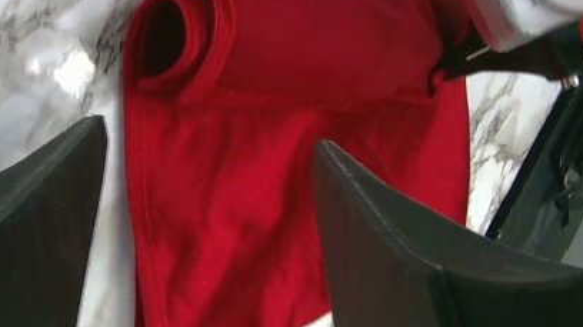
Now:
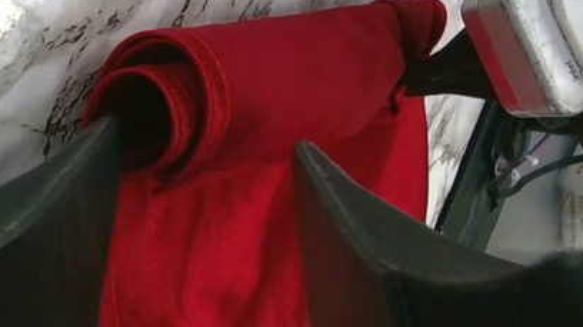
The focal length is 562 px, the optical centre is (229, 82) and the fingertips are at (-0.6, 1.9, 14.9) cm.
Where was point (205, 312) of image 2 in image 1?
[227, 230]
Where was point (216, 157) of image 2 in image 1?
[226, 78]
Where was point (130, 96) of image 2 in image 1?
[163, 20]
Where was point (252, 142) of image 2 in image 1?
[264, 73]
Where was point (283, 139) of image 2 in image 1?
[299, 82]
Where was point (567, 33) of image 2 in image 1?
out of view
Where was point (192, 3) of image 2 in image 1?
out of view
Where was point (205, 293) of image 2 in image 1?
[228, 213]
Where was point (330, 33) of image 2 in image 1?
[355, 2]
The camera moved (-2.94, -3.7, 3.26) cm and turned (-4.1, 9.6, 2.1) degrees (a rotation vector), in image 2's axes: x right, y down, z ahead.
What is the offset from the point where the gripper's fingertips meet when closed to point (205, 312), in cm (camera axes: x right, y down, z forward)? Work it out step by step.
In image 1: (227, 230)
Lens distortion: small
Without the rotation = (227, 230) rotated by (4.1, -9.6, -2.1) degrees = (137, 191)
Parallax in y = 191 - 312 = -121 px
Pixels from centre = 191 - 82 = 109 px
Depth = (focal length * move down - pixels from centre * move ahead) / parallax = (562 * (-3.7) - 109 * 3.26) / (-121) = (-2079.4 - 355.34) / (-121) = -2434.74 / (-121) = 20.1 cm
Right of the camera = (x - centre x) * depth / focal length = (205 - 229) * 20.1 / 562 = -0.9 cm
Down from the camera = (y - centre y) * depth / focal length = (312 - 82) * 20.1 / 562 = 8.2 cm
Offset = (right, down, depth) - fingertips = (-0.9, 8.2, 20.1) - (-0.6, 1.9, 14.9) = (-0.3, 6.3, 5.2) cm
Would closing now pinch that exact spot? no
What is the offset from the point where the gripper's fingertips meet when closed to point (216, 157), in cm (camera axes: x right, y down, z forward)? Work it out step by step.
In image 1: (226, 78)
Lens distortion: small
Without the rotation = (226, 78) rotated by (4.1, -9.6, -2.1) degrees = (130, 39)
Parallax in y = 39 - 157 = -118 px
Pixels from centre = 39 - 82 = -43 px
Depth = (focal length * move down - pixels from centre * move ahead) / parallax = (562 * (-3.7) - (-43) * 3.26) / (-118) = (-2079.4 - (-140.18)) / (-118) = -1939.22 / (-118) = 16.4 cm
Right of the camera = (x - centre x) * depth / focal length = (216 - 229) * 16.4 / 562 = -0.4 cm
Down from the camera = (y - centre y) * depth / focal length = (157 - 82) * 16.4 / 562 = 2.2 cm
Offset = (right, down, depth) - fingertips = (-0.4, 2.2, 16.4) - (-0.6, 1.9, 14.9) = (0.2, 0.3, 1.5) cm
Would closing now pinch that exact spot? maybe
